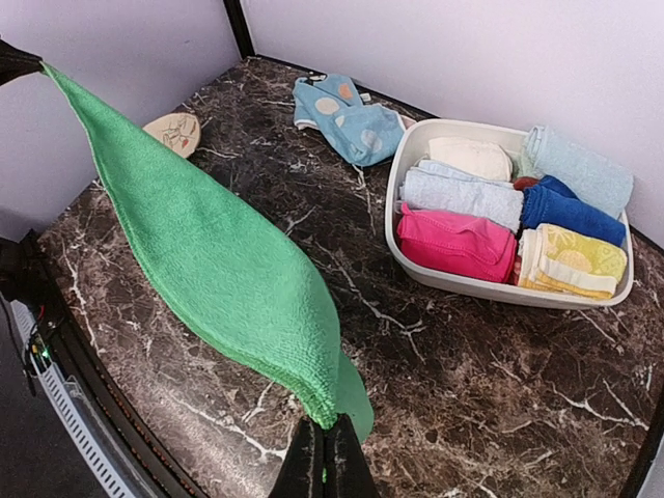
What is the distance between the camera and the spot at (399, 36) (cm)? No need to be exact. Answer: 55 centimeters
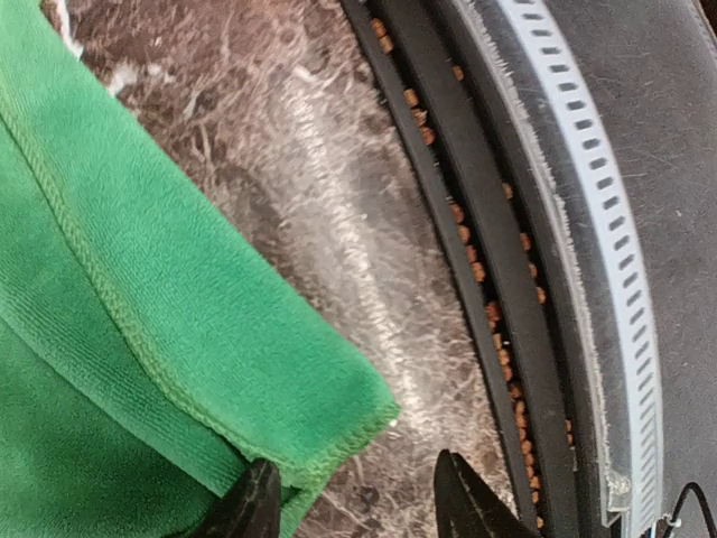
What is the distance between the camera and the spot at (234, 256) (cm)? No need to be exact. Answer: 11 centimeters
